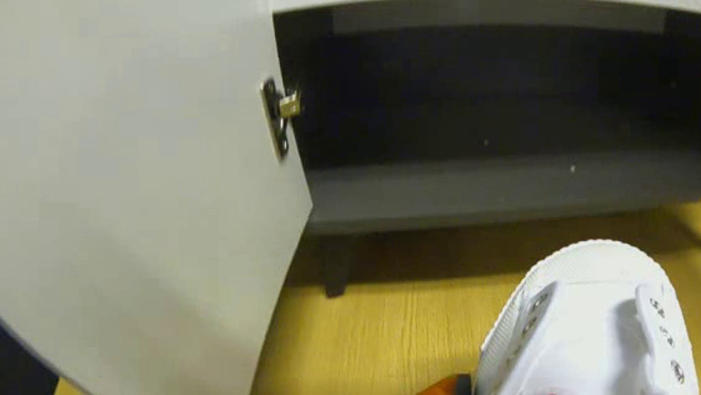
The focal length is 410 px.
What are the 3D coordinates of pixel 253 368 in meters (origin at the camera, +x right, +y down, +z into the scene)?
(-0.065, 0.112, 0.216)

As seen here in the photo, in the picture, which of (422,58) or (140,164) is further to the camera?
(422,58)

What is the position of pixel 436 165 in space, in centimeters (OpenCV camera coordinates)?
(8.0, -3.4, 36.6)

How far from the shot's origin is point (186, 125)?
0.589 ft

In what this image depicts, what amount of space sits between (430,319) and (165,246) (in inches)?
11.05

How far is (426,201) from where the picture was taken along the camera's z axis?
32.3 cm

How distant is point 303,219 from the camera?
0.33 m

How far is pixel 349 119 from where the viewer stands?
1.627ft

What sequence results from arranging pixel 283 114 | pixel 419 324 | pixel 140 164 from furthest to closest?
1. pixel 419 324
2. pixel 283 114
3. pixel 140 164

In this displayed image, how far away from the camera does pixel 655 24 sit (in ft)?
1.24

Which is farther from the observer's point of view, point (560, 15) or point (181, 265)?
point (560, 15)

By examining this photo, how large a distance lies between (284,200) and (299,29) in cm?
18.1

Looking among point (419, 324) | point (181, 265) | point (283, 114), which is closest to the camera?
point (181, 265)

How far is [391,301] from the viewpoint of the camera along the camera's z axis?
1.300 ft

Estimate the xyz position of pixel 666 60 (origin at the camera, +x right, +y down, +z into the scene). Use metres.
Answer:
(0.417, -0.223, 0.390)

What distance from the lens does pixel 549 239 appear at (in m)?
0.41

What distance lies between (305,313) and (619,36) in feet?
1.83

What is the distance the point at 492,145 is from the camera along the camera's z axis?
38.0 cm

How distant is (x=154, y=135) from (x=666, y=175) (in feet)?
1.29

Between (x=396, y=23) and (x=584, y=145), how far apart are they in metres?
0.29

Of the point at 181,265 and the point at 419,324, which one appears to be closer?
the point at 181,265

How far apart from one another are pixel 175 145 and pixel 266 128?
10.1cm

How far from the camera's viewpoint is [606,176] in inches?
11.81
